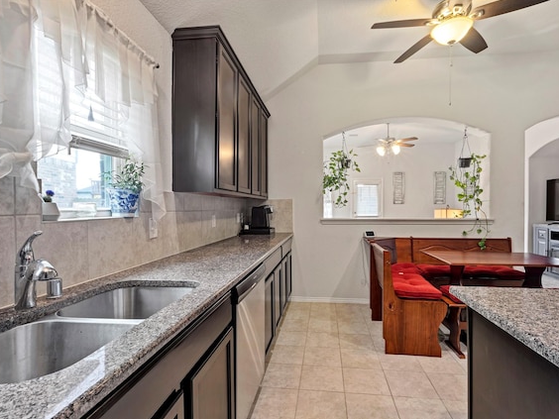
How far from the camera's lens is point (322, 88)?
3.85 m

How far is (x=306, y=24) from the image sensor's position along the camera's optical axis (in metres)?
2.94

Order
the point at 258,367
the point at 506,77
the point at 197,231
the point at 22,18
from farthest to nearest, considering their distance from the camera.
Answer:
the point at 506,77, the point at 197,231, the point at 258,367, the point at 22,18

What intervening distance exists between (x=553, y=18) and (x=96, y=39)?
13.7 ft

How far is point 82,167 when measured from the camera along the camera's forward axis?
150 cm

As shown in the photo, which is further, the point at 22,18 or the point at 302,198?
the point at 302,198

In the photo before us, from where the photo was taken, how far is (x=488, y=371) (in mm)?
1031

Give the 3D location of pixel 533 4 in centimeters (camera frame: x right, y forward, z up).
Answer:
(174, 198, 140)

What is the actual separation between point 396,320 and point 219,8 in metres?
2.80

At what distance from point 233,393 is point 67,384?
1007 millimetres

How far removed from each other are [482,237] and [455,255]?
1.09m

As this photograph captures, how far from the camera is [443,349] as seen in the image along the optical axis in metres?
2.61

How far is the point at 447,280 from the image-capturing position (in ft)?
11.0

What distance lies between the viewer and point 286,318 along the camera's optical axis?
3.31 meters

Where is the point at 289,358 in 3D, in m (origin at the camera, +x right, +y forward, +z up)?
(0.09, 2.45, -1.23)

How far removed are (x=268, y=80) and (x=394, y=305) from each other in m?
2.71

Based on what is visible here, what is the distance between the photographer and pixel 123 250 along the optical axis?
1.58m

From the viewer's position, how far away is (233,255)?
2.05 m

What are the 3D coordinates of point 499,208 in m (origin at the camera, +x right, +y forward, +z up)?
(2.73, 3.61, 0.01)

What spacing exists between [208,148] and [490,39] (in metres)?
3.44

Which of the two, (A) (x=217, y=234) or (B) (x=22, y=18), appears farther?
(A) (x=217, y=234)

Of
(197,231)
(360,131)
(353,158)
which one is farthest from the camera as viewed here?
(353,158)
